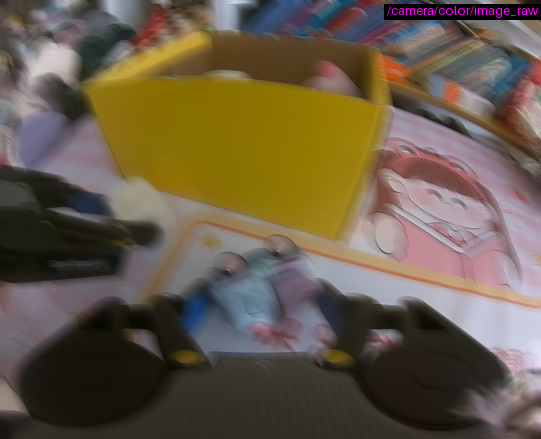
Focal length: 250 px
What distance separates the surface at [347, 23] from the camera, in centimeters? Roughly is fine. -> approx. 35 centimetres
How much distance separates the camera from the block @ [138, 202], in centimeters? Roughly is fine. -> approx. 19 centimetres
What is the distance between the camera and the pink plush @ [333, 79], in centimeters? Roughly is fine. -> approx. 23 centimetres
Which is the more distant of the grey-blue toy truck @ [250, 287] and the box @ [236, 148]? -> the box
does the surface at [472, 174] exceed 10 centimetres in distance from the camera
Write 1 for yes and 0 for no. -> 1
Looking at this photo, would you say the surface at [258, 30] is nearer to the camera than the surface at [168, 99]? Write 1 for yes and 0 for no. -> 0
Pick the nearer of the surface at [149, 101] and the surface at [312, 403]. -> the surface at [312, 403]
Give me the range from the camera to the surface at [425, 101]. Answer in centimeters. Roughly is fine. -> approx. 35 centimetres
